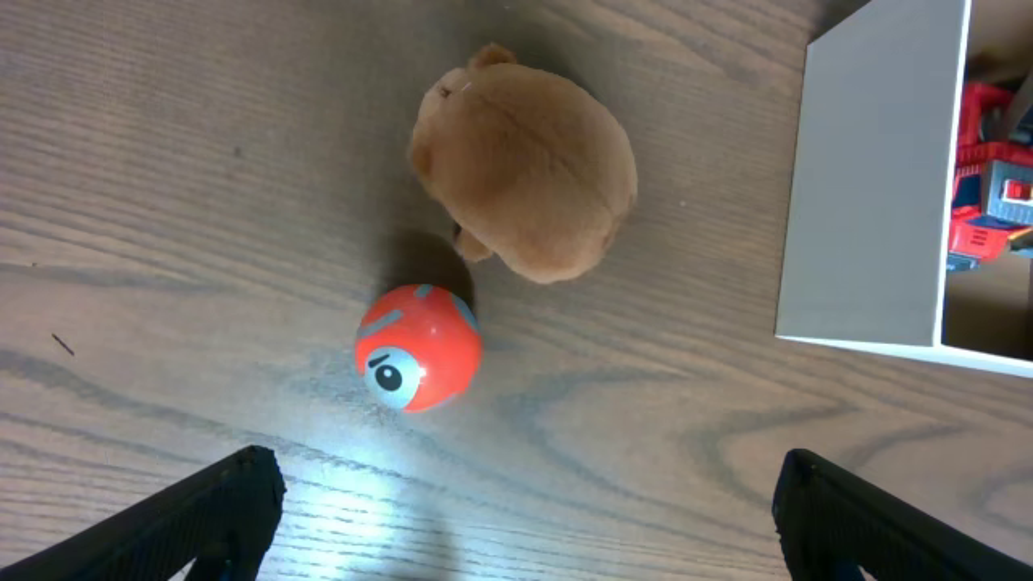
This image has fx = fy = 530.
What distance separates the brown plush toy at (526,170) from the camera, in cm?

I'd estimate 21.3 cm.

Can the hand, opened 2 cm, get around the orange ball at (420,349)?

No

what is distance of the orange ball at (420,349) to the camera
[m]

Its depth is about 0.221 m.

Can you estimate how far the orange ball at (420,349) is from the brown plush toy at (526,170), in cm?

The distance is about 8.6 cm.

